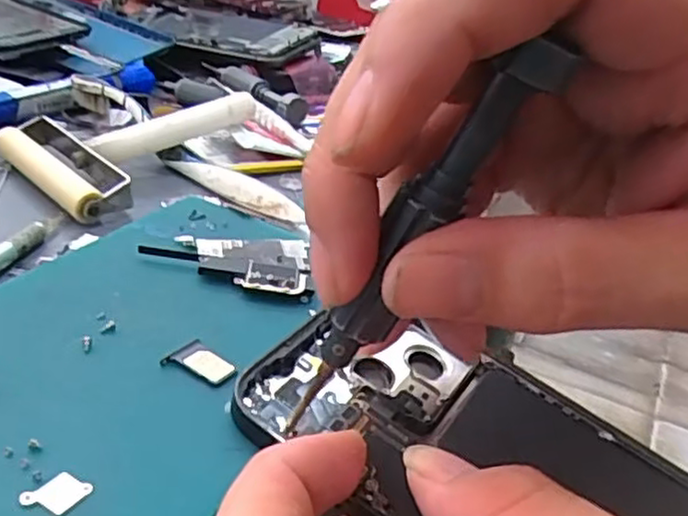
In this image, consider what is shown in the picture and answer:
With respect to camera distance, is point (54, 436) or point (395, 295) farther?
point (54, 436)

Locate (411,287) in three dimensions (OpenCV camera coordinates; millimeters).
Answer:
(13, 6, 137)

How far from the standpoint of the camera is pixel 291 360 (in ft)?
0.656

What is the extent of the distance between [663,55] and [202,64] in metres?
0.398

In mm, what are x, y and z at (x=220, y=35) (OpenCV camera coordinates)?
(-86, -154, 485)

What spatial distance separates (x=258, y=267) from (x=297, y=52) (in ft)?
0.934

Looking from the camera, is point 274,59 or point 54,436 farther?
point 274,59

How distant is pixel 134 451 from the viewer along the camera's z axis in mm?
167

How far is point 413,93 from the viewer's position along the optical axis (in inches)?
4.47

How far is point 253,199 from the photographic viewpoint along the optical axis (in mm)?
327

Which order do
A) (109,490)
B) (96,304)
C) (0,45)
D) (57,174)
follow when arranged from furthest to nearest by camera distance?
(0,45)
(57,174)
(96,304)
(109,490)

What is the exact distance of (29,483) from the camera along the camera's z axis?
0.153 m

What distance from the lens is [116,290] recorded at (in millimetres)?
225

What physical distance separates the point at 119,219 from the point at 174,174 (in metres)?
0.059

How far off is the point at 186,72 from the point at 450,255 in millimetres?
391

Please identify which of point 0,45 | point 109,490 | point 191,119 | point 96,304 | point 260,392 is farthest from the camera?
point 0,45

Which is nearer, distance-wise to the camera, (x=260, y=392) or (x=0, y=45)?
(x=260, y=392)

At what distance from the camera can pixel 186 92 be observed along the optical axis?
455mm

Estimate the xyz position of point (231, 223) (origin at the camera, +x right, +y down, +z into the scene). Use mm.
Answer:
(-45, -14, 280)

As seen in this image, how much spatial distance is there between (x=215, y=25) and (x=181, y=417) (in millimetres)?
374

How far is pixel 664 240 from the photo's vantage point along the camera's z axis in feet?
0.464

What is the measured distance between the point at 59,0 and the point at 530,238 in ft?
1.702

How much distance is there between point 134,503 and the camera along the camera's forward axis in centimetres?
15.5
